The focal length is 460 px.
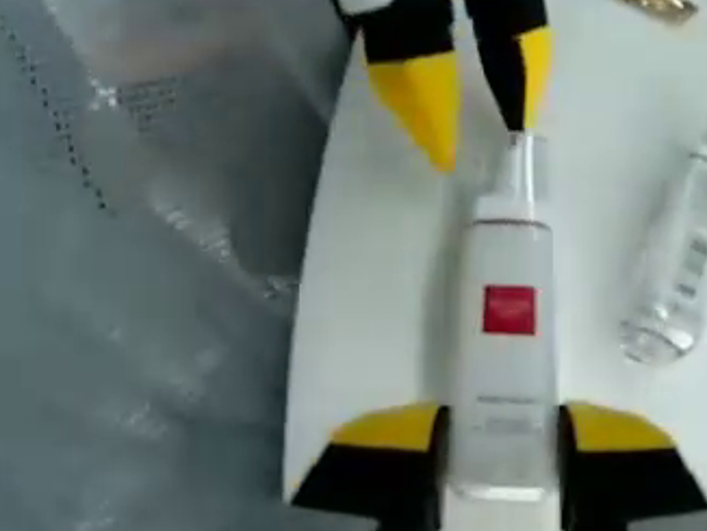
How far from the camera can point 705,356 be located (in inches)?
4.95

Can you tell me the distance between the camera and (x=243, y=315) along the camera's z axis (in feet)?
0.561

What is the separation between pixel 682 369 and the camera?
12.6 centimetres

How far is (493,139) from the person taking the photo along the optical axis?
0.188 meters

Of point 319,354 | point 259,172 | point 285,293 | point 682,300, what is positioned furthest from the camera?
point 259,172

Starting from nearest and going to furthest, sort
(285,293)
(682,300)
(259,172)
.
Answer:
1. (682,300)
2. (285,293)
3. (259,172)

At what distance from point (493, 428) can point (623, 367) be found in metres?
0.060

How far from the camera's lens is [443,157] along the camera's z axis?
158 mm

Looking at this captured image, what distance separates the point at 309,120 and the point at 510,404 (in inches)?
6.63

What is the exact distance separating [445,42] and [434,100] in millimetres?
20

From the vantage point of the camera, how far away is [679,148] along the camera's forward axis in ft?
0.559

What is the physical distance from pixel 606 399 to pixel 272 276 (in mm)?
130

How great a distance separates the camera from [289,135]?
213 mm

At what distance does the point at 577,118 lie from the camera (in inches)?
7.39

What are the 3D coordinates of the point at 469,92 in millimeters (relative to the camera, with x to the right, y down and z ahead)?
(54, -84, 204)

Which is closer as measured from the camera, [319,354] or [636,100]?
[319,354]

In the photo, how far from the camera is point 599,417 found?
93mm

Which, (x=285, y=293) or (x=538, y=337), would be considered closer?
(x=538, y=337)

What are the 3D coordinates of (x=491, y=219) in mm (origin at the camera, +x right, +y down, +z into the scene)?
(43, -14, 137)

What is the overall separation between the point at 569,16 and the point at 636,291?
203 mm

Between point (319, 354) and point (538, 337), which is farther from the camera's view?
point (319, 354)

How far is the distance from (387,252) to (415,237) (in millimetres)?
12

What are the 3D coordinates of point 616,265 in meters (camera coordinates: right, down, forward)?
(0.097, 0.002, 0.150)
